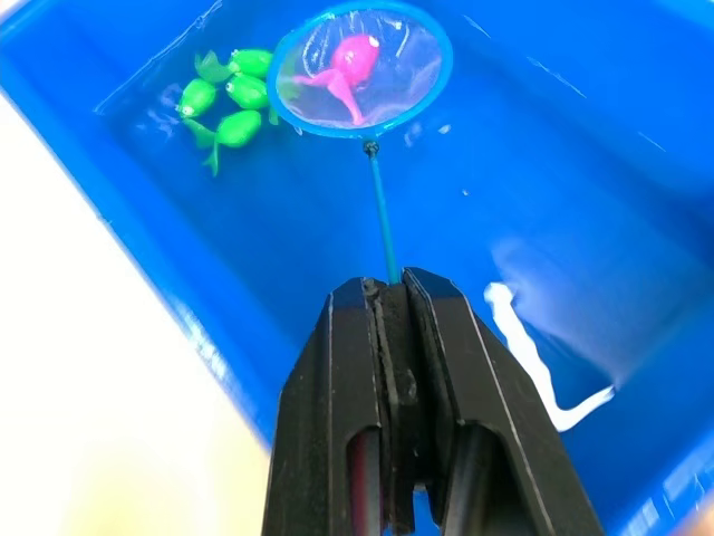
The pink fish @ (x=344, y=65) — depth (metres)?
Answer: The camera sees the pink fish @ (x=344, y=65) at a depth of 0.173 m.
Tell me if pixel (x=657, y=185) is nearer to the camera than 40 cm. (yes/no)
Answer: Yes.
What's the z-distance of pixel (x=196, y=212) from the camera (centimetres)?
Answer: Seen from the camera, pixel (x=196, y=212) lies at a depth of 22.2 cm.
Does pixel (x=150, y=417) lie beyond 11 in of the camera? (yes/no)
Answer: No.
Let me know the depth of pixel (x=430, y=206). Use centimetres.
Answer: Looking through the camera, pixel (x=430, y=206) is about 20.4 cm away.
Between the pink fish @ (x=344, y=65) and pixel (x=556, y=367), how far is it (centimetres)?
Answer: A straight line from pixel (x=556, y=367) to the pink fish @ (x=344, y=65) would be 14.7 cm long.
